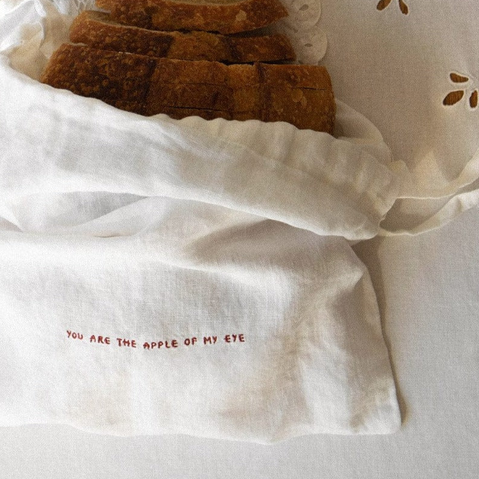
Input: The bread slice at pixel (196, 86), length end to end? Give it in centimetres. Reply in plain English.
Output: Physically, the bread slice at pixel (196, 86) is about 17.3 cm in length.
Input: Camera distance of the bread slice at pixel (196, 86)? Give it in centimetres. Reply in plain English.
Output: The estimated depth of the bread slice at pixel (196, 86) from the camera is 57.9 cm.
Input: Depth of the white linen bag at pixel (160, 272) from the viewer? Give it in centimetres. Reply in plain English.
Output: The range from the camera to the white linen bag at pixel (160, 272) is 60.7 cm.
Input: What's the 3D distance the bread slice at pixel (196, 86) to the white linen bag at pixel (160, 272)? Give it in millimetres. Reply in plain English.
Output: The estimated distance from the white linen bag at pixel (160, 272) to the bread slice at pixel (196, 86) is 120 mm.
